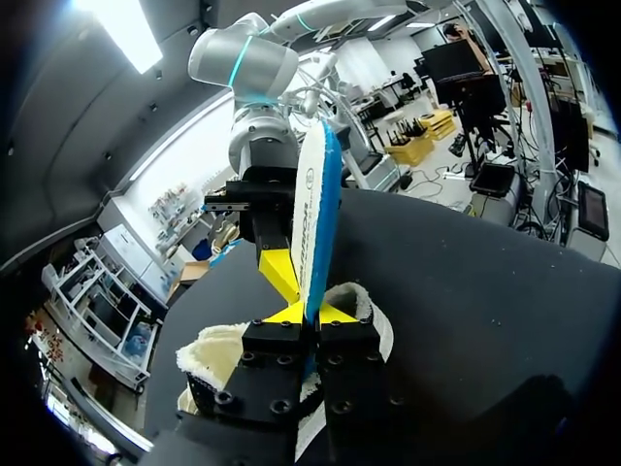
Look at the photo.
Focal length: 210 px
Which object, the spot at pixel (352, 186) or the spot at pixel (305, 107), has more distance to the camera? Tell me briefly.
Answer:
Farther: the spot at pixel (352, 186)
How far away does the spot at pixel (190, 107) sit from the point where this was shot? (Unit: m) Tell me briefly.
Answer:
Roughly 3.20 m from the viewpoint.
Between the spot at pixel (392, 79) and the spot at pixel (161, 152), which is at greater depth? Tell me briefly.
Answer:
It would be the spot at pixel (392, 79).
depth from camera for the spot at pixel (194, 249)
(Unit: m) Tell me briefly.
Answer:
Estimated at 3.84 m.
What is the distance between the spot at pixel (392, 79) and the spot at pixel (352, 186), measured point to point? (Unit: m) Tell me briefly.
Answer:
The distance is about 5.08 m.
